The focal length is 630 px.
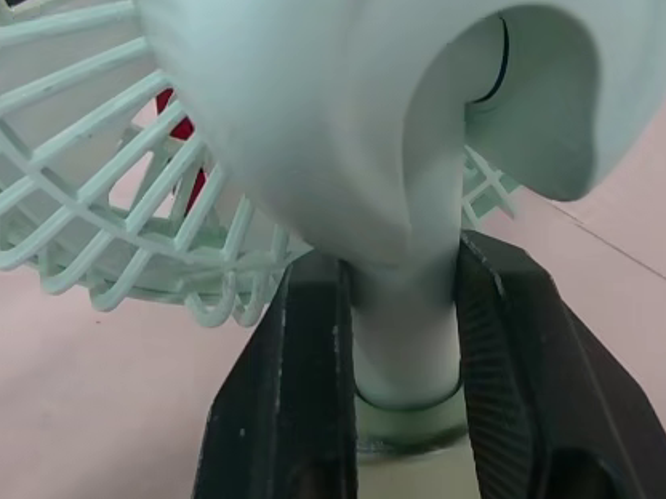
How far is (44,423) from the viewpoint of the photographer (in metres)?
0.253

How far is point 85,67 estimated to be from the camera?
7.2cm

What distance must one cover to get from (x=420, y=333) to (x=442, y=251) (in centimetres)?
1.5

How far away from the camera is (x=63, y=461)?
0.787 feet

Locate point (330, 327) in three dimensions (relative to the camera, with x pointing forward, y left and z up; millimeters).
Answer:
(70, 0, -8)

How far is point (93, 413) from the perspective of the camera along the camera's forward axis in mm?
251

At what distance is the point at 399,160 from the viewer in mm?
62

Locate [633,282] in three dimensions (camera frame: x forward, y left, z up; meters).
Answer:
(0.232, -0.112, -0.012)

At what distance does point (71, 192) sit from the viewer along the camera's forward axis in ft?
0.254

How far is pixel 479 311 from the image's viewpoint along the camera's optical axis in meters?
0.077

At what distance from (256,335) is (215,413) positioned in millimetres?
10

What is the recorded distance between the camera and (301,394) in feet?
0.210

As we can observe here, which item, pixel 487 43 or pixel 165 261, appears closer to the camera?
pixel 487 43

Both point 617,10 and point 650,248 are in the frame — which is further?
point 650,248

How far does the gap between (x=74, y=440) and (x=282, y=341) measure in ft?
0.681

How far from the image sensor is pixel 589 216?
25.6cm

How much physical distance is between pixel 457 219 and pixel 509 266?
0.011 metres

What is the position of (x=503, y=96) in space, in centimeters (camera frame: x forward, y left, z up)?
(7.1, -2.0, 1.8)

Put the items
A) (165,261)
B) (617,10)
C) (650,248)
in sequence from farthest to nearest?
(650,248) → (165,261) → (617,10)

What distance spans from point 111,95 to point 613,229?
0.220 meters

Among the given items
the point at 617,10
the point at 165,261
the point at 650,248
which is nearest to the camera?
the point at 617,10
